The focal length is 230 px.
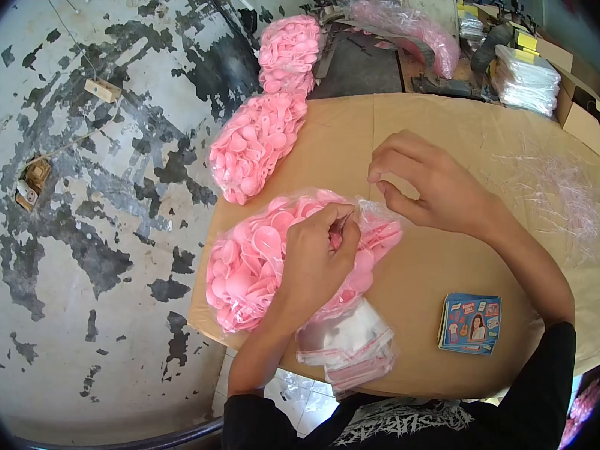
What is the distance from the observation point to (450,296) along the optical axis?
10.45 inches

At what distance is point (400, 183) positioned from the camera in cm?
21.7

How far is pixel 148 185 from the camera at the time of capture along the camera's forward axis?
779 mm

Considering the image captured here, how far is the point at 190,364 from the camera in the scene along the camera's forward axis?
1.016 meters

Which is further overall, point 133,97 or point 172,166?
point 172,166

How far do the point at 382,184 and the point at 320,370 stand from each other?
27.8cm

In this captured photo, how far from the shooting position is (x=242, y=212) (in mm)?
476

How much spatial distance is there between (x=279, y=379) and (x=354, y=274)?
43.27 inches

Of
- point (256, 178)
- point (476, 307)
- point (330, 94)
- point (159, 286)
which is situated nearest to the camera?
point (476, 307)

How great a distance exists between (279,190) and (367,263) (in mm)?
250

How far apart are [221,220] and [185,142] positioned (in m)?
0.658

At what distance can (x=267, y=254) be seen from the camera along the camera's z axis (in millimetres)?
288

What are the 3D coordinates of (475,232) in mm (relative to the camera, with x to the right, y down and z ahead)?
(170, 8, 175)

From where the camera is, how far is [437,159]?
0.546ft

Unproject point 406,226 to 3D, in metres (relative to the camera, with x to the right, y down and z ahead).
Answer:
(0.147, 0.003, 0.293)

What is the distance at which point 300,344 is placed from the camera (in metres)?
0.319

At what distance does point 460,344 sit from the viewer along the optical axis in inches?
8.76

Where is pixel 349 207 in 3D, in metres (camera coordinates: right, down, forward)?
(0.054, -0.018, 0.246)

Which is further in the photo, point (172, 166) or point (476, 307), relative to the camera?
point (172, 166)

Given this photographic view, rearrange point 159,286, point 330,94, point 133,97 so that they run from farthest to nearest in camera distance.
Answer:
1. point 159,286
2. point 133,97
3. point 330,94

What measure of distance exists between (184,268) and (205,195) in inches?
14.63

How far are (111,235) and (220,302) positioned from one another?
64.9 cm
